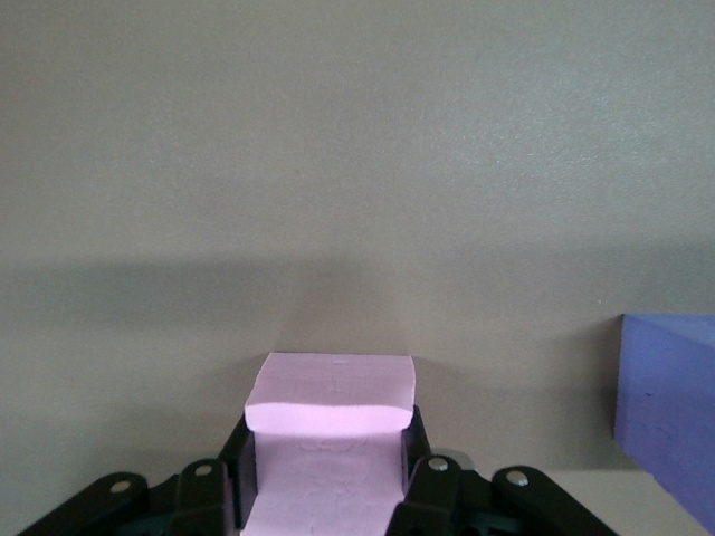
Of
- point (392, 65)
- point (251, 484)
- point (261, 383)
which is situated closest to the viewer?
point (251, 484)

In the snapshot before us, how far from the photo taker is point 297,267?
0.19 meters

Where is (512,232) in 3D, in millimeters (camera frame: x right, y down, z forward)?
(64, -16, 183)

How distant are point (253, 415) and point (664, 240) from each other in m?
0.18

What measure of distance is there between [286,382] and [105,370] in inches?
3.95

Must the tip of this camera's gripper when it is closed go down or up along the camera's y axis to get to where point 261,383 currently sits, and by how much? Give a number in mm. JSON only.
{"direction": "up", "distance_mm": 20}

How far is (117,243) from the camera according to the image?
0.19m

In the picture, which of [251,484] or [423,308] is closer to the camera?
[251,484]

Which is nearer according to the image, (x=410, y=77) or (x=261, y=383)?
(x=261, y=383)

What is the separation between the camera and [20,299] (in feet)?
0.64

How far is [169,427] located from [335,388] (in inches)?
3.91

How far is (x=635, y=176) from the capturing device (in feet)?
0.59

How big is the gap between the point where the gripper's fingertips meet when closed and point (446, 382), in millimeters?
58

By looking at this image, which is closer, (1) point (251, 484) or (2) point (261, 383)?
(1) point (251, 484)

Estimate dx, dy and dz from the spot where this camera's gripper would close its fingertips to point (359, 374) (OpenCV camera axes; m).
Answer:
(0.010, -0.019, 0.002)

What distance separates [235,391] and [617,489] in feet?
0.59

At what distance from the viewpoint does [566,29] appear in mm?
172

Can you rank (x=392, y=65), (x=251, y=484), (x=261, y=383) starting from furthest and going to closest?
(x=392, y=65), (x=261, y=383), (x=251, y=484)

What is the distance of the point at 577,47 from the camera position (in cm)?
17.3

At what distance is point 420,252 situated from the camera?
184 mm

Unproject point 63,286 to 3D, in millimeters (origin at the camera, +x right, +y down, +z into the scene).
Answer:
(-134, 7, 193)

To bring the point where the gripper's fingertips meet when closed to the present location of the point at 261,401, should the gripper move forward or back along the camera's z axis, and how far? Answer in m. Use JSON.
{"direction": "back", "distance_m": 0.026}

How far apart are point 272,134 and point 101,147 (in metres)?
0.07

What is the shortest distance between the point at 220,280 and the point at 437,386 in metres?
0.11

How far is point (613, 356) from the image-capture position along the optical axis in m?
0.19

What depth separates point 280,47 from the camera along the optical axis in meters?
0.18

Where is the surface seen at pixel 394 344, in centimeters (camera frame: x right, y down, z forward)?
(1.5, 3.3, 19.1)
